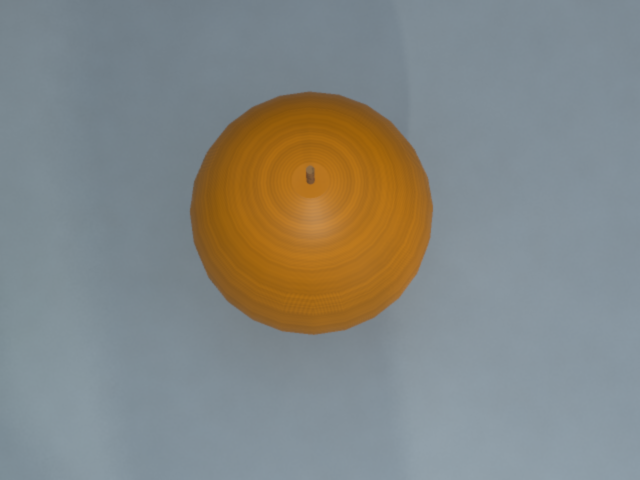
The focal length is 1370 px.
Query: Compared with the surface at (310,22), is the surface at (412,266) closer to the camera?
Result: yes
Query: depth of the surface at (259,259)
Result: Its depth is about 0.407 meters.
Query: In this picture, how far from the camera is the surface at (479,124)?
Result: The camera is 0.484 meters from the surface at (479,124).
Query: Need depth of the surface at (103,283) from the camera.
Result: The camera is 0.469 meters from the surface at (103,283).
